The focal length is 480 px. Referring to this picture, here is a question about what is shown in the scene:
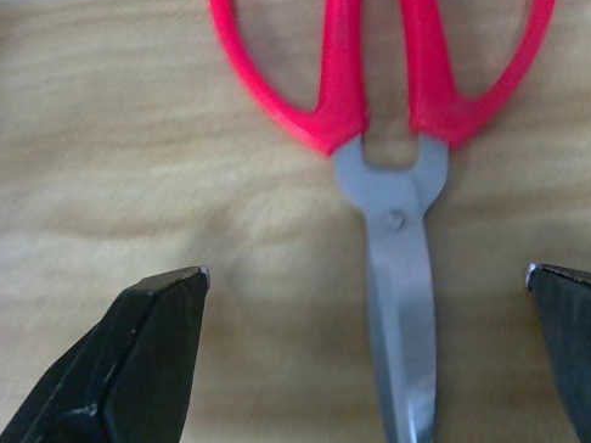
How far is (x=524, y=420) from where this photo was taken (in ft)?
0.31

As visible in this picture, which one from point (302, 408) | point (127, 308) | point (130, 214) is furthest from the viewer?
point (130, 214)

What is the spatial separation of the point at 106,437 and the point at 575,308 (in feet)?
0.25

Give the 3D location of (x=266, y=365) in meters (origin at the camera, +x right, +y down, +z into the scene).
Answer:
(-0.006, 0.032, 0.107)

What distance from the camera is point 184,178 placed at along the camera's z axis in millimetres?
124

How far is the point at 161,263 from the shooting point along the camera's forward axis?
120 millimetres

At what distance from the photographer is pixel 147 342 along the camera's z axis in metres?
0.07

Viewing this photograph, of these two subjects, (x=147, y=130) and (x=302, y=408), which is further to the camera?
(x=147, y=130)

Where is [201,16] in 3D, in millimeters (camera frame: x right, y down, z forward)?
(-26, -57, 136)

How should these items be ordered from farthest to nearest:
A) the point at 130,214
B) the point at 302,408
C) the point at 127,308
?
the point at 130,214, the point at 302,408, the point at 127,308

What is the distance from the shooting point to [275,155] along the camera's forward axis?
4.77 inches

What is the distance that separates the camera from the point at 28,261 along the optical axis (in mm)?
126

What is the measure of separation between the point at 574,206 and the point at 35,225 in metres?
0.13

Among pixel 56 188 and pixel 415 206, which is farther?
pixel 56 188

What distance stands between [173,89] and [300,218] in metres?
0.05

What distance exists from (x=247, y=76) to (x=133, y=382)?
0.269 ft

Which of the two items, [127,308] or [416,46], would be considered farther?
[416,46]

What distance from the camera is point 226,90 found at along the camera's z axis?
12.9 cm

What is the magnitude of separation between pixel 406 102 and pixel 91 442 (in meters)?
0.10

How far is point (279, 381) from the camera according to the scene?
10.5 cm

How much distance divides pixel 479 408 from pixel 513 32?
0.299 feet

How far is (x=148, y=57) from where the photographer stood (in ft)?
0.44

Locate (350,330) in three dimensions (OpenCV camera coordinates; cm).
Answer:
(1.2, 2.4, 10.6)
